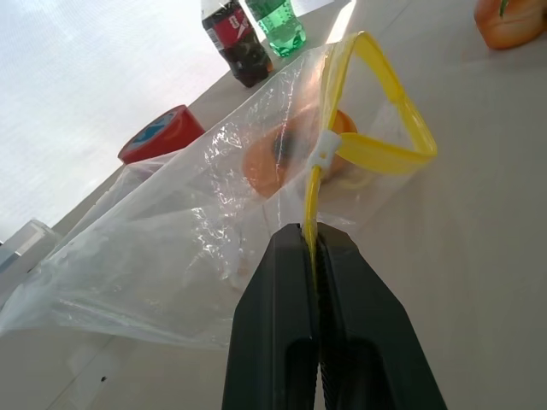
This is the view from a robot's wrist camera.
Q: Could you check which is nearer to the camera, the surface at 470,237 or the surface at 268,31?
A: That would be the surface at 470,237.
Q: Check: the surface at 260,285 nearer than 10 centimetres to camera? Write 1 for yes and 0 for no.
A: 1
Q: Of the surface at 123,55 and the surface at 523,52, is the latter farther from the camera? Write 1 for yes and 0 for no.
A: 0
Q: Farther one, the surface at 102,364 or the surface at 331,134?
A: That's the surface at 102,364.
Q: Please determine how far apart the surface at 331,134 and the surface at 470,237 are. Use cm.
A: The distance is about 9.2 centimetres.
